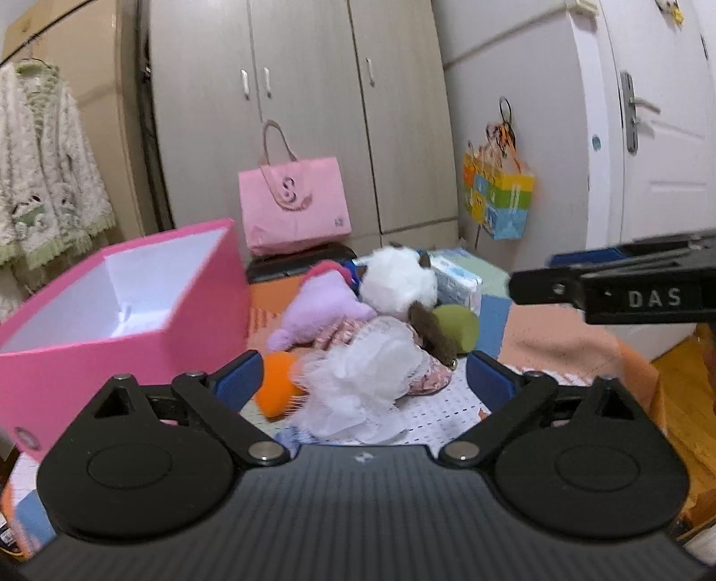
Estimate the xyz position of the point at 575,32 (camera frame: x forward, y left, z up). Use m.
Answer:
(0.505, -0.506, 0.576)

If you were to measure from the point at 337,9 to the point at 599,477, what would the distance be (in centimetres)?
131.0

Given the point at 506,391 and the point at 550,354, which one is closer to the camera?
the point at 506,391

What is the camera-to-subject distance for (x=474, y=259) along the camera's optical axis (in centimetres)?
47.9

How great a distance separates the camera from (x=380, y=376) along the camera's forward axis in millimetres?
198

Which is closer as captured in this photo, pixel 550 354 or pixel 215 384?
pixel 215 384

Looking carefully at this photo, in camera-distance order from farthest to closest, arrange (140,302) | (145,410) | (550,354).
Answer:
(140,302), (550,354), (145,410)

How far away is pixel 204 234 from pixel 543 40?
90.5 cm

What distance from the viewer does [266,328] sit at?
35.4cm

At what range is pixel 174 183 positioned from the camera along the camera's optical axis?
93.6 cm

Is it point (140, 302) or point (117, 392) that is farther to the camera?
point (140, 302)

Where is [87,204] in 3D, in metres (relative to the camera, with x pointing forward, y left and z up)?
(0.796, 0.896, 0.233)

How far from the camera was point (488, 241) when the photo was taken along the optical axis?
3.772 feet

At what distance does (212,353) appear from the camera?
0.692 feet

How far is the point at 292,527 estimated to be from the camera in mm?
40

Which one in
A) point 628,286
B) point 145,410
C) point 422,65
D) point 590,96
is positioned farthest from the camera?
point 422,65

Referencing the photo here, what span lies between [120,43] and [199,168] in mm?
690

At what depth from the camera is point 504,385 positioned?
0.099 m

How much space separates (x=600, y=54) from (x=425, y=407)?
89.8 cm

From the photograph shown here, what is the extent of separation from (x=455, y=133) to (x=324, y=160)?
1.855 feet

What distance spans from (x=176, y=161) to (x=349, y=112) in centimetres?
60.4

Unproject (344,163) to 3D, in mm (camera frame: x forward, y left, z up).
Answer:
(1101, 59, 384)

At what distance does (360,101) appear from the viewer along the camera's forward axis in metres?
1.048
